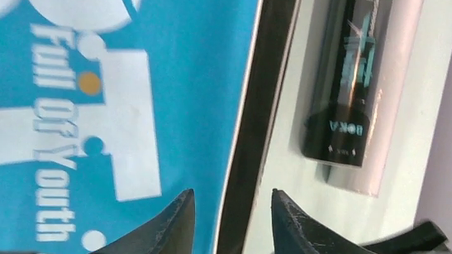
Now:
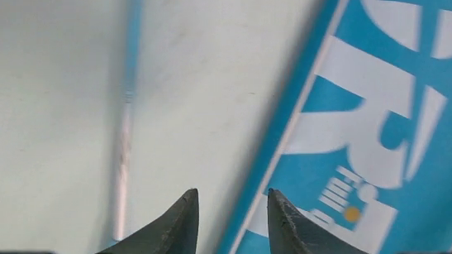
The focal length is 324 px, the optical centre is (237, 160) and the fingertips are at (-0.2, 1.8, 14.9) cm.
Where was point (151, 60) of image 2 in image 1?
out of view
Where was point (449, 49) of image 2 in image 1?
out of view
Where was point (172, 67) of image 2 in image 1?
out of view
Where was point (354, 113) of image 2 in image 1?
out of view
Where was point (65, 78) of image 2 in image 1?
out of view
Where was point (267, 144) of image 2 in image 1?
out of view
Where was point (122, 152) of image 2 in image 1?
out of view
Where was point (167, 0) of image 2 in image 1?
out of view
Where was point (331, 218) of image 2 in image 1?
[68, 100]
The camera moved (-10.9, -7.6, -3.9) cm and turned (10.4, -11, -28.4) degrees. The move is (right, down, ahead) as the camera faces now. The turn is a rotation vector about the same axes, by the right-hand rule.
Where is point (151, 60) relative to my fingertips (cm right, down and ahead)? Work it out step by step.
Match in image 1: out of view, so can't triangulate
Depth ≈ 18.4 cm
Right of the camera = (x − centre x) × depth ÷ focal length = (151 − 237) × 18.4 ÷ 324 = -4.9 cm
Down from the camera = (y − centre y) × depth ÷ focal length = (60 − 160) × 18.4 ÷ 324 = -5.7 cm
From the fingertips = (right, down, depth) − fingertips = (-4.9, -5.7, 18.4) − (-0.2, 1.8, 14.9) = (-4.7, -7.5, 3.5) cm
Between the fingers? no
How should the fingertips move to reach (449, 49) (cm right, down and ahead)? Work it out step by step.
Match in image 1: out of view, so can't triangulate
Depth ≈ 22.7 cm
Right of the camera ≈ 15.1 cm
Down from the camera ≈ -7.9 cm
From the fingertips = (right, down, depth) − fingertips = (15.1, -7.9, 22.7) − (-0.2, 1.8, 14.9) = (15.3, -9.7, 7.8) cm
Between the fingers? no
